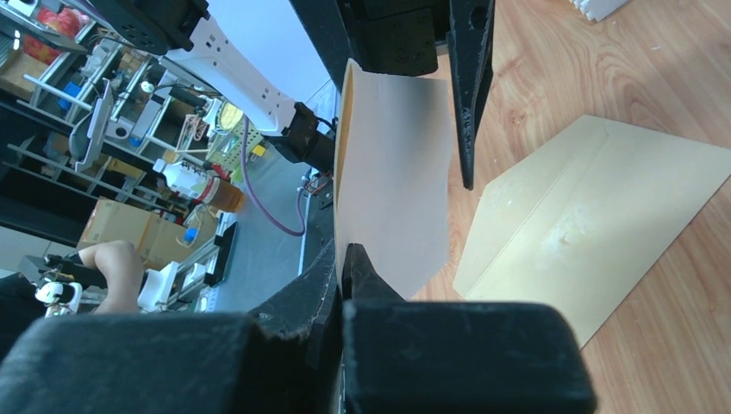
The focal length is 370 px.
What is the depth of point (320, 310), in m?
0.081
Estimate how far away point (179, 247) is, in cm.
376.2
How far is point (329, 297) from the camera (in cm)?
9.0
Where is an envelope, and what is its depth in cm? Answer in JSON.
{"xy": [584, 211], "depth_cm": 32.6}
